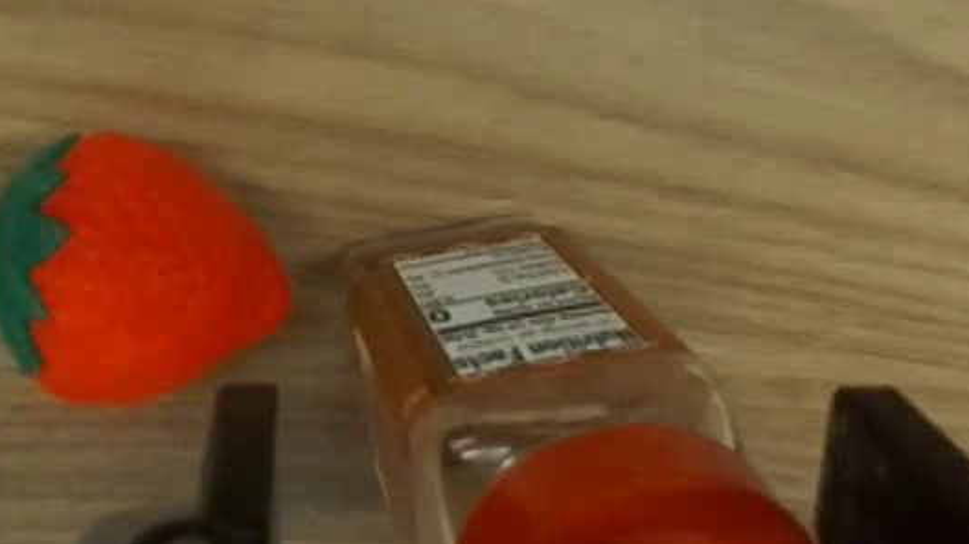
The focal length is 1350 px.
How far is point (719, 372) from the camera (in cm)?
26.8
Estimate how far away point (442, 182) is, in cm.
24.9
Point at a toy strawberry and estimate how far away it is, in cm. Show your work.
Position in the image: (148, 283)
Opposite edges: (46, 147), (192, 383)
Size in the image = sqrt((192 - 46)^2 + (383 - 147)^2) = 278 px
Real size ≈ 4.4 cm
Distance from the camera = focal length * real size / size in the image = 1350 * 4.4 / 278 = 21.4 cm
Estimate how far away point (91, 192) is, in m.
0.206
